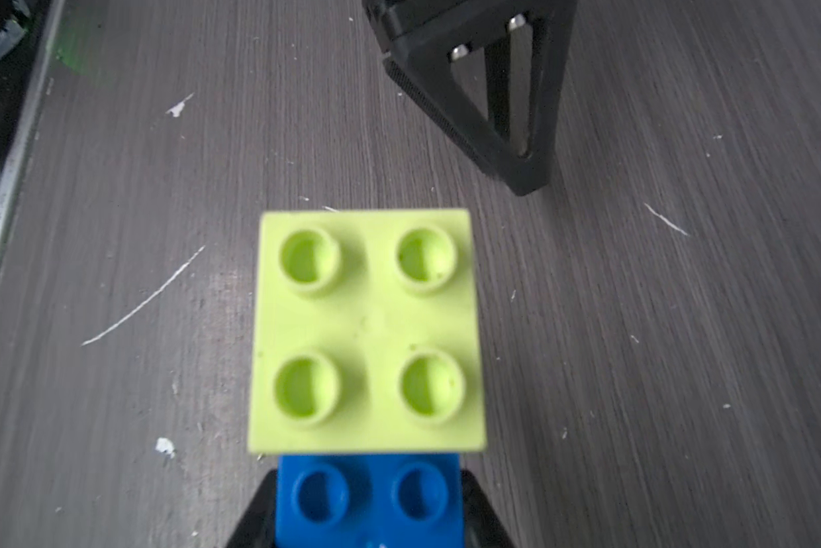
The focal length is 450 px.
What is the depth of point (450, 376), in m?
0.068
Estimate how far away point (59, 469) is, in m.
0.222
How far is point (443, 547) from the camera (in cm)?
6.8
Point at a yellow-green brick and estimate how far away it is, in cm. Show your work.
Location: (367, 379)
Endpoints: (254, 333), (477, 330)
Apparent span = √((477 - 254)² + (333 - 330)²) = 223 px
True span ≈ 3.5 cm
Depth = focal length × true span / apparent span = 450 × 3.5 / 223 = 7.1 cm
